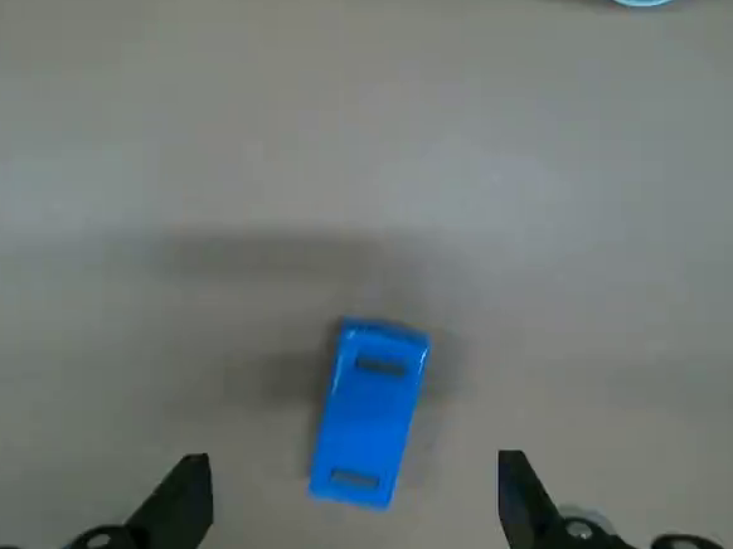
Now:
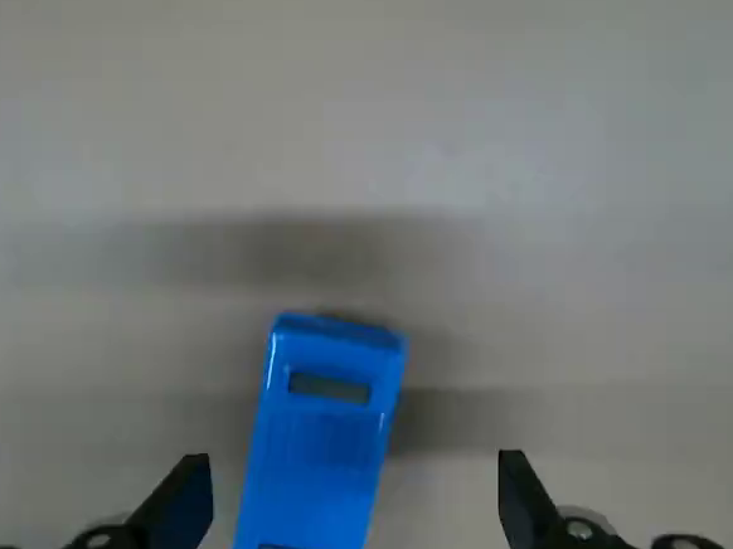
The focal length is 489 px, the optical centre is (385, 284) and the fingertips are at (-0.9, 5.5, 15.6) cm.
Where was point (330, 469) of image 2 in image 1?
[378, 420]
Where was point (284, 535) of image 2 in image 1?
[349, 461]
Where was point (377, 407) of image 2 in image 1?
[410, 381]
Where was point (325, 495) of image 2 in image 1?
[375, 437]
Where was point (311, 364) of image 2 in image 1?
[371, 353]
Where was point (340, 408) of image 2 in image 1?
[386, 381]
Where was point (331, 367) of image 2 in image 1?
[383, 355]
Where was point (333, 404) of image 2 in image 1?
[382, 379]
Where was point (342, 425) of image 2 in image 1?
[387, 393]
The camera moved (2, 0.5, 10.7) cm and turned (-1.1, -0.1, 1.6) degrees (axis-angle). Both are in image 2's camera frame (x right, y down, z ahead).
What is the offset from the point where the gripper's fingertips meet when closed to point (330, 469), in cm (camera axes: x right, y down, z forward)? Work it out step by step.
Match in image 1: (378, 420)
Lens distortion: small
Without the rotation = (378, 420) rotated by (1.1, 0.1, -1.6) degrees = (383, 410)
Parallax in y = 410 − 469 = -59 px
Pixels from centre = 410 − 284 = 126 px
Depth = (focal length × move down − pixels from centre × move ahead) ÷ parallax = (489 × 0.5 − 126 × 10.7) ÷ (-59) = (244.5 − 1348.2) ÷ (-59) = -1103.7 ÷ (-59) = 18.7 cm
Right of the camera = (x − centre x) × depth ÷ focal length = (330 − 385) × 18.7 ÷ 489 = -2.1 cm
Down from the camera = (y − centre y) × depth ÷ focal length = (469 − 284) × 18.7 ÷ 489 = 7.1 cm
From the fingertips = (right, down, depth) − fingertips = (-2.1, 7.1, 18.7) − (-0.9, 5.5, 15.6) = (-1.2, 1.6, 3.1) cm
Is that point where the fingertips would close? no
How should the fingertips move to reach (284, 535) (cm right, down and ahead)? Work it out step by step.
Match in image 1: (349, 461)
Lens distortion: small
Without the rotation = (349, 461) rotated by (1.1, 0.1, -1.6) degrees = (355, 451)
Parallax in y = 451 − 535 = -84 px
Pixels from centre = 451 − 284 = 167 px
Depth = (focal length × move down − pixels from centre × move ahead) ÷ parallax = (489 × 0.5 − 167 × 10.7) ÷ (-84) = (244.5 − 1786.9) ÷ (-84) = -1542.4 ÷ (-84) = 18.4 cm
Right of the camera = (x − centre x) × depth ÷ focal length = (284 − 385) × 18.4 ÷ 489 = -3.8 cm
Down from the camera = (y − centre y) × depth ÷ focal length = (535 − 284) × 18.4 ÷ 489 = 9.4 cm
From the fingertips = (right, down, depth) − fingertips = (-3.8, 9.4, 18.4) − (-0.9, 5.5, 15.6) = (-2.9, 3.9, 2.8) cm
Is that point where the fingertips would close? no
